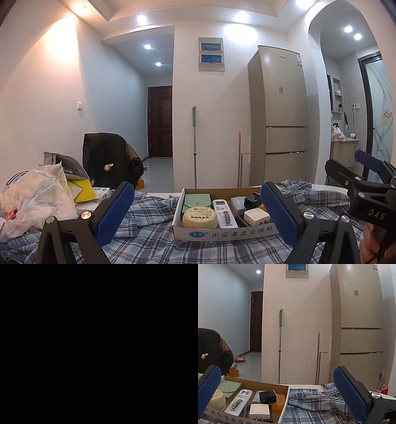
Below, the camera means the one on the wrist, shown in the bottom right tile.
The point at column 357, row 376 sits 1.29 m from the camera.
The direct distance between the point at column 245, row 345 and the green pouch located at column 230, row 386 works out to 4.03 m.
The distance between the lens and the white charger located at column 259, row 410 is 0.28 m.
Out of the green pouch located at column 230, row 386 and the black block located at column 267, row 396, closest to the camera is the black block.
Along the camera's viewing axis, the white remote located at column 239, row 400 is 0.32 m out.
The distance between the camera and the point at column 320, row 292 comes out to 1.68 m.
